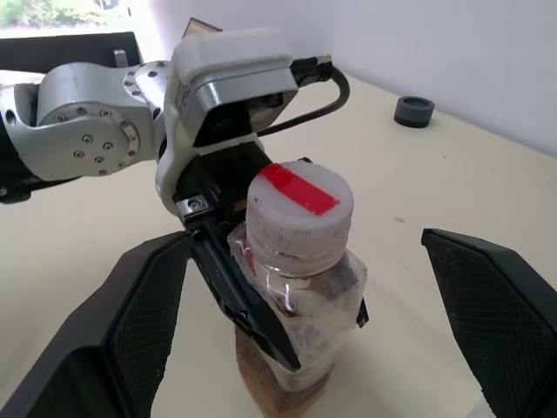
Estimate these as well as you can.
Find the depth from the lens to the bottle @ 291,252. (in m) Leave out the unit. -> 0.120
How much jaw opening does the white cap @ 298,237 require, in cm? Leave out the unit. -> 3.7
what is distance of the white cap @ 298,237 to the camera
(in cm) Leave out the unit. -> 11.6
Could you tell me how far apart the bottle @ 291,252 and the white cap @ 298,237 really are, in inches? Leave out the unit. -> 0.3
